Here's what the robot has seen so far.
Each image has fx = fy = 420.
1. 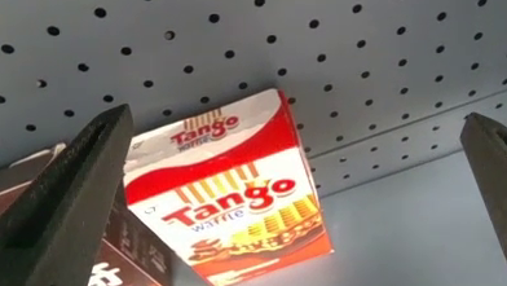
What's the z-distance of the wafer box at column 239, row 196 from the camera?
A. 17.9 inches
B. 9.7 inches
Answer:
B
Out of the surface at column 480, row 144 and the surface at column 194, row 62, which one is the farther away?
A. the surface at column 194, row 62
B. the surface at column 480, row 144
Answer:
A
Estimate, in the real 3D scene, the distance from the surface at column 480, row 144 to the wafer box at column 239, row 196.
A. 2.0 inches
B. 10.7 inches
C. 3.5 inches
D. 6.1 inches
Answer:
D
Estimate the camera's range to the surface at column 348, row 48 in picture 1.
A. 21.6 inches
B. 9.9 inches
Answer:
B
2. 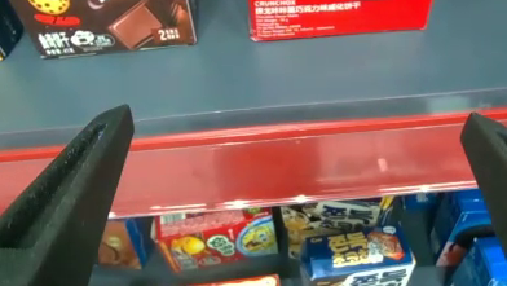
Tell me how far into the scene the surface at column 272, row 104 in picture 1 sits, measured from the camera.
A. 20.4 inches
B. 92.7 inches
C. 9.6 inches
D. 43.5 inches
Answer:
C
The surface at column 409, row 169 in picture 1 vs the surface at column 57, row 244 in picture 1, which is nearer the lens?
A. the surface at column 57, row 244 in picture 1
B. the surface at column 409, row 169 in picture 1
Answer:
A
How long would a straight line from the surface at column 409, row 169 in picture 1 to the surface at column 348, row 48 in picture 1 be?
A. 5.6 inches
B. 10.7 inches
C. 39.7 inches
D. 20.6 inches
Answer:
A
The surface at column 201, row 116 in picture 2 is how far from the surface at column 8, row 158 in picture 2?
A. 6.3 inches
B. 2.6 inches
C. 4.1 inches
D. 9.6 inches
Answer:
C
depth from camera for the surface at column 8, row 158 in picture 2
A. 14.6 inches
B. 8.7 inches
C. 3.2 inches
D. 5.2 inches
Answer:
B
